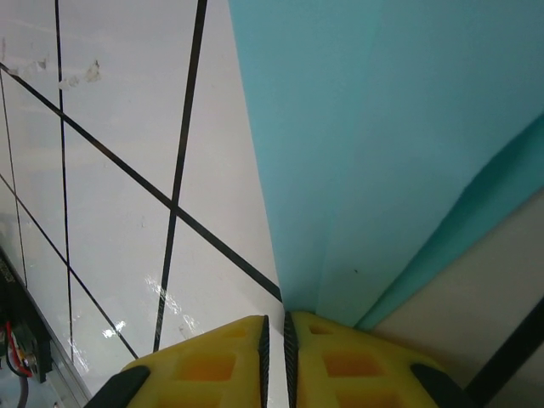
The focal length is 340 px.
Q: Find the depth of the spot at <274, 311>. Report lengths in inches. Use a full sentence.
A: The depth of the spot at <274, 311> is 3.9 inches.
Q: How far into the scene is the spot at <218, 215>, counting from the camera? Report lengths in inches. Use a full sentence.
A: The distance between the lens and the spot at <218, 215> is 4.2 inches.
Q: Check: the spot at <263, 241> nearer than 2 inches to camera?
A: no
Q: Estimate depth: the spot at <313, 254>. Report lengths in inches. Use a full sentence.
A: Measured from the camera, the spot at <313, 254> is 3.3 inches away.
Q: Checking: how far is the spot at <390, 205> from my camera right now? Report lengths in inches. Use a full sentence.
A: Relative to the camera, the spot at <390, 205> sits at a depth of 2.7 inches.
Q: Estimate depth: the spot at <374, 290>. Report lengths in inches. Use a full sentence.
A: The spot at <374, 290> sits 3.0 inches from the camera.
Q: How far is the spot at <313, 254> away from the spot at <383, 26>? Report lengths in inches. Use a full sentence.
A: The spot at <313, 254> and the spot at <383, 26> are 2.0 inches apart.
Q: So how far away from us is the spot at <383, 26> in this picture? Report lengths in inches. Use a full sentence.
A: The z-distance from the camera to the spot at <383, 26> is 2.5 inches.
